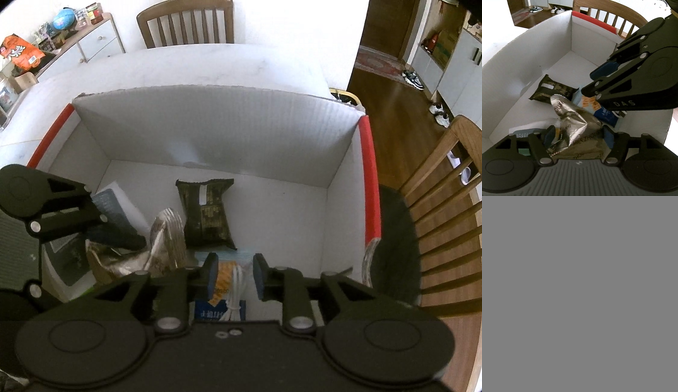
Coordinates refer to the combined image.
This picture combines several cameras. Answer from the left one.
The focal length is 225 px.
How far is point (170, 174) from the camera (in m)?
0.231
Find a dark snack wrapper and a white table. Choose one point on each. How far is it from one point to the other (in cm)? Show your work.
Dark snack wrapper: at (206, 217), depth ≈ 18.2 cm
White table: at (210, 66), depth ≈ 33.7 cm
Offset across the image ≈ 25.4 cm
Depth offset = 33.7 − 18.2 = 15.5 cm
Total distance = √(offset across the image² + depth offset²) = √(25.4² + 15.5²) = 29.8 cm
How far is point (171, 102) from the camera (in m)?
0.157
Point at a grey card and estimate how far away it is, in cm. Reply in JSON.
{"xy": [111, 208], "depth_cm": 16.8}
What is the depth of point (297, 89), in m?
0.296
